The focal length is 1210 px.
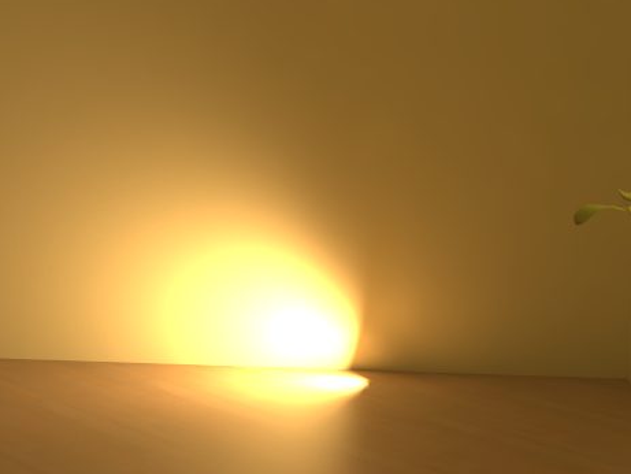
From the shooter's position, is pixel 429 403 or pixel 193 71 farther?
pixel 193 71

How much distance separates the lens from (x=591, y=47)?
3.83 metres

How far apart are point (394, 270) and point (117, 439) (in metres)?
1.18

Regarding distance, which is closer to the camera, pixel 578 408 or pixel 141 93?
pixel 578 408

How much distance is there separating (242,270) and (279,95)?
1.87 feet

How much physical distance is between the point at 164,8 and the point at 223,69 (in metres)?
0.26

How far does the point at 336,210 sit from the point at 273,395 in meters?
0.65

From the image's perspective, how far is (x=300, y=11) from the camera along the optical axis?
3.81 metres

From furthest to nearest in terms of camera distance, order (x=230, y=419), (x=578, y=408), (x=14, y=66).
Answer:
(x=14, y=66) > (x=578, y=408) > (x=230, y=419)

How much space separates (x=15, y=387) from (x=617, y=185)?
1967mm

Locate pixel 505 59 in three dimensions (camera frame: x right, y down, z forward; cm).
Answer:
(58, -54, 383)

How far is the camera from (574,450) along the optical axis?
126 inches

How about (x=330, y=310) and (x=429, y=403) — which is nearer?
(x=429, y=403)

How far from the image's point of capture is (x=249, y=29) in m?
3.82

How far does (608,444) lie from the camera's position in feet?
10.7

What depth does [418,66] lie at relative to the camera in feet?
12.6

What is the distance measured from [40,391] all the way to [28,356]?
41 centimetres

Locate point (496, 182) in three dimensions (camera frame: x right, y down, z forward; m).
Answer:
(0.56, -0.17, 3.89)

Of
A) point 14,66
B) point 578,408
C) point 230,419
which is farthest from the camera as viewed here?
point 14,66

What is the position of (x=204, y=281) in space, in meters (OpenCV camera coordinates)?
(-0.36, 0.14, 3.93)

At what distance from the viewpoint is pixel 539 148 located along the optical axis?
3872mm

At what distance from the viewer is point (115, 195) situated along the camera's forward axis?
12.8 feet

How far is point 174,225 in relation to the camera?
12.8ft
